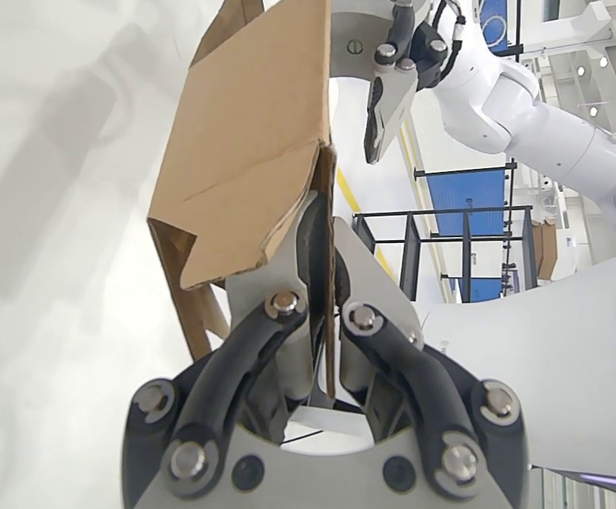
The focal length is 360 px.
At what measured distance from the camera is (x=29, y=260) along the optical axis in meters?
0.212

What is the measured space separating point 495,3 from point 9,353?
10.973 feet

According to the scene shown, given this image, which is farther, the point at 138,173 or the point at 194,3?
the point at 194,3

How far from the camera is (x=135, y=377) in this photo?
28.3 cm

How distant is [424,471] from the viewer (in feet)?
0.194

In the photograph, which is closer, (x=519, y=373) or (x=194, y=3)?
(x=194, y=3)

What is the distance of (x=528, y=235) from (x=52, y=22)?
216.5 centimetres

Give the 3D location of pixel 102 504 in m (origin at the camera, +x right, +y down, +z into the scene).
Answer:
(-0.143, 0.173, 0.255)

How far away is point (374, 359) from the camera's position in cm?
8.2

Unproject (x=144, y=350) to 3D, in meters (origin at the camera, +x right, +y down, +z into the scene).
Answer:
(-0.128, 0.074, 0.289)

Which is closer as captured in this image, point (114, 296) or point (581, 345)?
point (114, 296)

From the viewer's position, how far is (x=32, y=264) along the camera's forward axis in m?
0.213

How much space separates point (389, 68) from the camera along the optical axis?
14.7cm

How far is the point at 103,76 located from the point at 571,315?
52.0 centimetres

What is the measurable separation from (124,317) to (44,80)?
0.550 feet

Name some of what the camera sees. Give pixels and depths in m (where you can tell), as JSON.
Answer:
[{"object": "table", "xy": [22, 123], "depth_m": 0.203}, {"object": "carton", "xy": [244, 123]}]

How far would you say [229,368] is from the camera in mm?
77

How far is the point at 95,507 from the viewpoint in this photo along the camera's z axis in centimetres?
25.1
